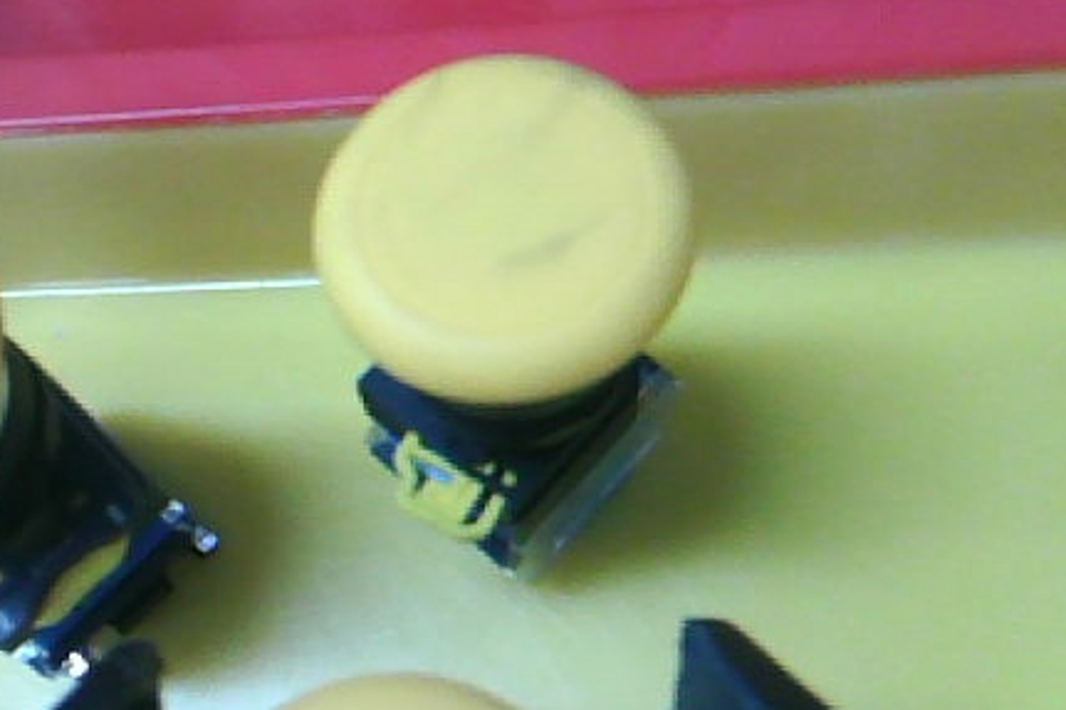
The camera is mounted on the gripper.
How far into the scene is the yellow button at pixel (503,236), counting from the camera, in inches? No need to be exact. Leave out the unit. 5
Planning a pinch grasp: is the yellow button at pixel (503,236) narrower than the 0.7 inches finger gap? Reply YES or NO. NO
